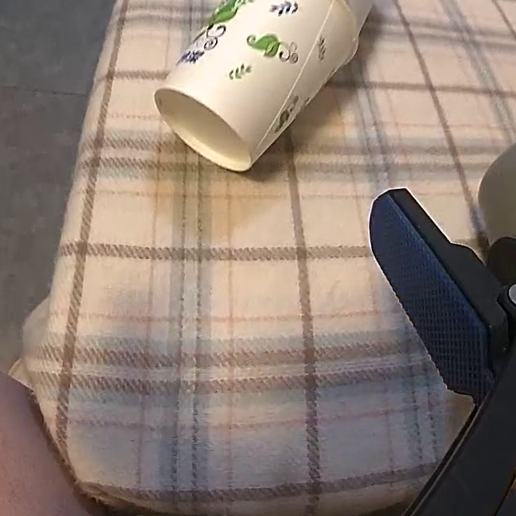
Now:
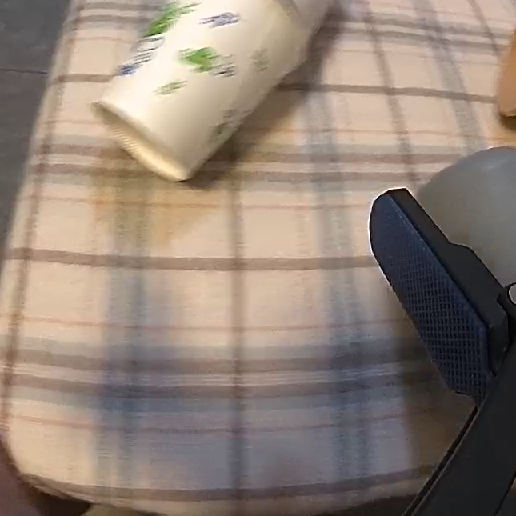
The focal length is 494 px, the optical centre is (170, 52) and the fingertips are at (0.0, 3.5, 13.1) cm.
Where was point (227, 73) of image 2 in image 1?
[291, 59]
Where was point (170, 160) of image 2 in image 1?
[235, 148]
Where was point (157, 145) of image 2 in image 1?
[223, 131]
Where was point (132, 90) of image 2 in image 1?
[198, 76]
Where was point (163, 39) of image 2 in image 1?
[225, 28]
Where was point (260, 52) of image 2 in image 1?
[319, 41]
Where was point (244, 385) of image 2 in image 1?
[315, 374]
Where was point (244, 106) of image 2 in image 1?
[306, 94]
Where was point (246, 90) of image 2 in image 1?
[308, 78]
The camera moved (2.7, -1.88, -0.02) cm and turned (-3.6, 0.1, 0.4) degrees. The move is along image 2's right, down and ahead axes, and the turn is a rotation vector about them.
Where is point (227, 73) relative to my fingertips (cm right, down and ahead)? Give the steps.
Same point in image 1: (291, 59)
Lens distortion: small
With the camera's turn undone = (291, 59) rotated by (3.6, -0.1, -0.4) degrees = (290, 27)
Shift in x = 290 - 227 = 63 px
Pixels from centre = 290 - 170 = 120 px
Depth = (focal length * move right - pixels from centre * move ahead) / shift = (494 * 2.7 - 120 * (-0.02)) / 63 = (1333.8 - (-2.4)) / 63 = 1336.2 / 63 = 21.2 cm
Right of the camera = (x - centre x) * depth / focal length = (227 - 170) * 21.2 / 494 = 2.4 cm
Down from the camera = (y - centre y) * depth / focal length = (73 - 52) * 21.2 / 494 = 0.9 cm
From the fingertips = (right, down, depth) - fingertips = (2.4, 0.9, 21.2) - (0.0, 3.5, 13.1) = (2.4, -2.6, 8.1) cm
Is that point where the fingertips would close? no
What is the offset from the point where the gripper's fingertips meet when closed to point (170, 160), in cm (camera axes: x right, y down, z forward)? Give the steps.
Same point in image 1: (235, 148)
Lens distortion: small
With the camera's turn undone = (235, 148) rotated by (3.6, -0.1, -0.4) degrees = (234, 116)
Shift in x = 234 - 170 = 64 px
Pixels from centre = 234 - 170 = 64 px
Depth = (focal length * move right - pixels from centre * move ahead) / shift = (494 * 2.7 - 64 * (-0.02)) / 64 = (1333.8 - (-1.28)) / 64 = 1335.08 / 64 = 20.9 cm
Right of the camera = (x - centre x) * depth / focal length = (170 - 170) * 20.9 / 494 = 0.0 cm
Down from the camera = (y - centre y) * depth / focal length = (160 - 52) * 20.9 / 494 = 4.6 cm
From the fingertips = (right, down, depth) - fingertips = (0.0, 4.6, 20.9) - (0.0, 3.5, 13.1) = (0.0, 1.1, 7.8) cm
Is that point where the fingertips would close? no
